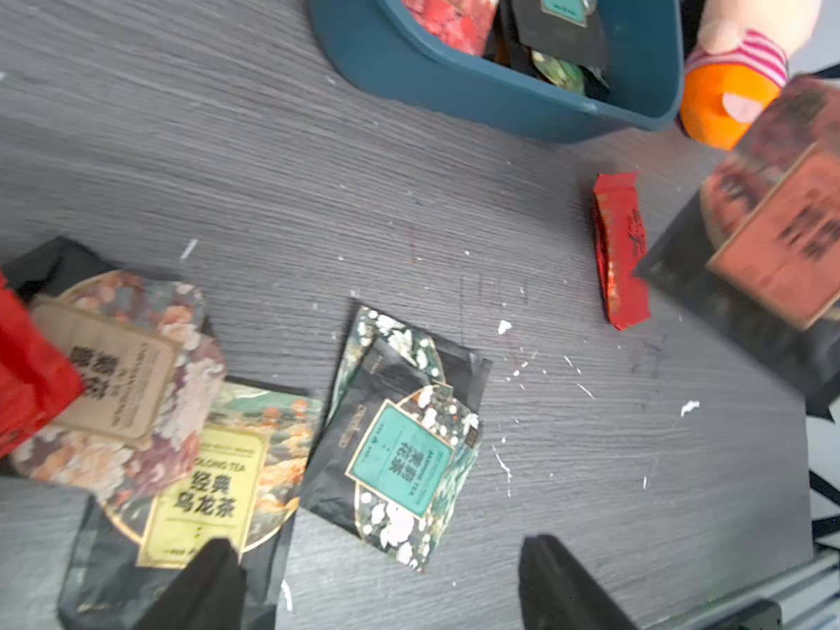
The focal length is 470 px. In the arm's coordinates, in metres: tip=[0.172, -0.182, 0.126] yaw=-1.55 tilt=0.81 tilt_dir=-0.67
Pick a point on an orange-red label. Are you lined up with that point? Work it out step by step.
Orange-red label: pixel (806, 238)
Going straight down, the gripper lands at: (213, 469)
Error right in the picture: about 0.162 m
Error up in the picture: about 0.078 m
Picture right, in the arm's axes = (cos(yaw), sin(yaw)) = (cos(-1.55), sin(-1.55)) = (0.021, -1.000)
Picture up, in the arm's axes = (-sin(yaw), cos(yaw)) = (1.000, 0.021)
Move = error right * picture right + error up * picture up = 0.162 * (0.021, -1.000) + 0.078 * (1.000, 0.021) = (0.081, -0.160) m
Target = tip + move = (0.172, -0.182) + (0.081, -0.160) = (0.253, -0.342) m
Distance to move = sqrt(0.081^2 + (-0.160)^2) = 0.179 m
Lined up (within 0.02 m)? 0.179 >= 0.02, so no
